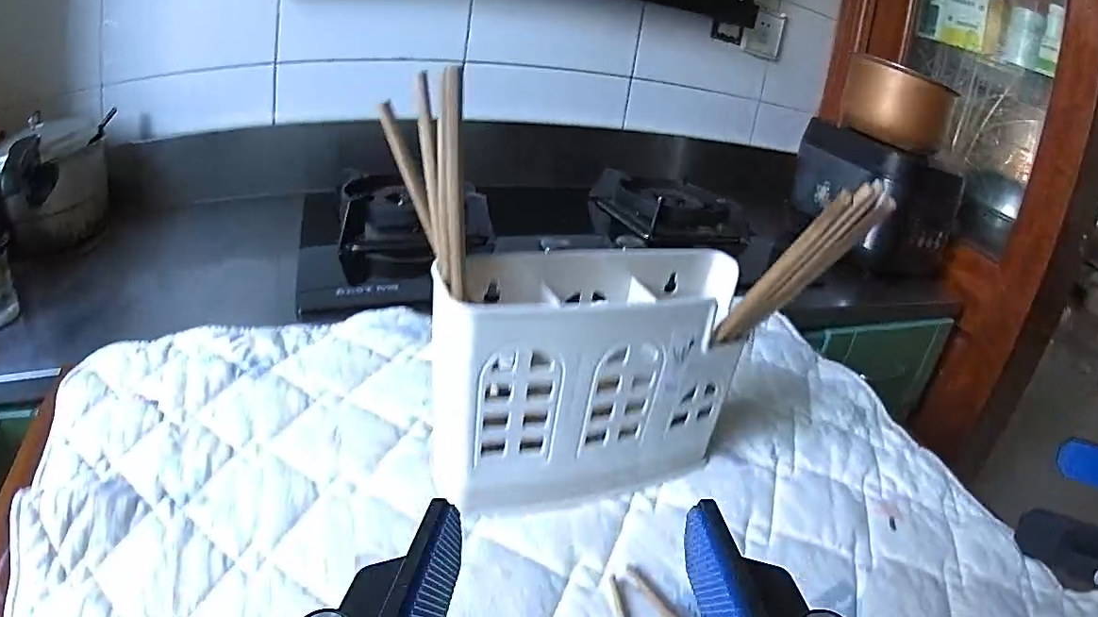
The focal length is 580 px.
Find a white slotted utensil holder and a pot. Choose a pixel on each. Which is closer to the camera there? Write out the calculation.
White slotted utensil holder: pixel (583, 384), depth ≈ 31.5 cm
Pot: pixel (892, 103), depth ≈ 82.2 cm
Comparison: 31.5 < 82.2
Closer: white slotted utensil holder
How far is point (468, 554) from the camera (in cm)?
31.9
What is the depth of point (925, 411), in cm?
107.9
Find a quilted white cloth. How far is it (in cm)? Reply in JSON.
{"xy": [216, 478], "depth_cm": 32.8}
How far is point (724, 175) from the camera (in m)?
1.203
